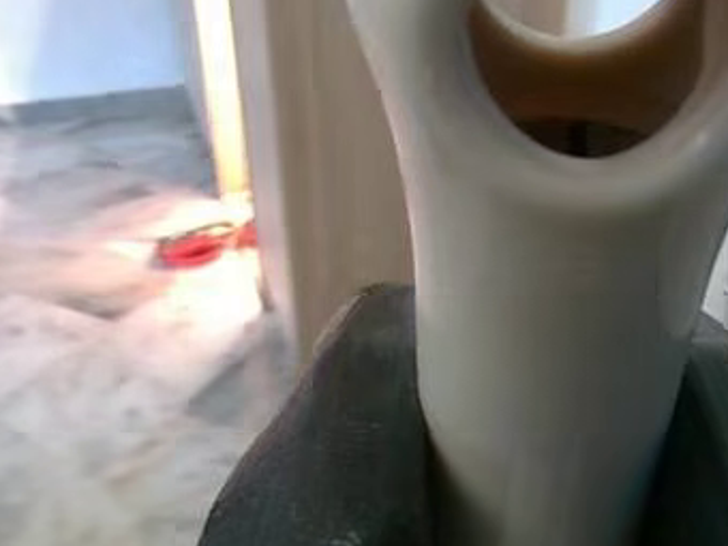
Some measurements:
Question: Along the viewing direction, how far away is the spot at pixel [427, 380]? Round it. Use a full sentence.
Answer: The camera is separated from the spot at pixel [427, 380] by 7 centimeters.

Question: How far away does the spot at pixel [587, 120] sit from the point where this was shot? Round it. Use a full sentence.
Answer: The estimated depth of the spot at pixel [587, 120] from the camera is 6 centimeters.

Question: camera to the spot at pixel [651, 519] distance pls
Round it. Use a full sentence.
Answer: The spot at pixel [651, 519] sits 7 centimeters from the camera.

